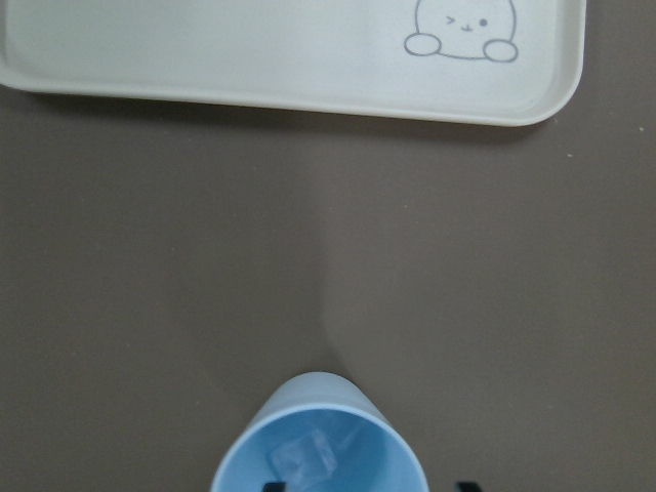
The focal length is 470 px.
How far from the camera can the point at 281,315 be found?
0.801ft

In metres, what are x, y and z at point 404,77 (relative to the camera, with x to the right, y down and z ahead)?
(0.039, -0.087, 0.246)

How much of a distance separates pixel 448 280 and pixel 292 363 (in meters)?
0.092

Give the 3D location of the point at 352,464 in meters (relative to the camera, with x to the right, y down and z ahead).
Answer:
(0.011, 0.107, 0.231)

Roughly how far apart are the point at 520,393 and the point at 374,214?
0.397 ft

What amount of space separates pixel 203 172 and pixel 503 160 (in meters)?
0.157

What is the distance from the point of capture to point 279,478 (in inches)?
9.11

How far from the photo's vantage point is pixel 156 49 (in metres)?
0.241

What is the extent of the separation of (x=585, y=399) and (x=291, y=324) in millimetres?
160

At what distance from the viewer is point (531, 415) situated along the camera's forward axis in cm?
24.9

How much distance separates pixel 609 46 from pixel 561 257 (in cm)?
11.6

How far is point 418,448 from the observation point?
0.810 feet

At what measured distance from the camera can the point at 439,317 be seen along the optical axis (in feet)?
0.812

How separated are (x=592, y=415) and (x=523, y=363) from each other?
1.85 inches

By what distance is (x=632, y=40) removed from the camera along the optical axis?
253mm

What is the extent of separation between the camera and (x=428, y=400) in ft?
0.810

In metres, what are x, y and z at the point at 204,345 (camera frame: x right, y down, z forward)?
(-0.064, 0.052, 0.243)

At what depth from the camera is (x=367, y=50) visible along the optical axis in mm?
246
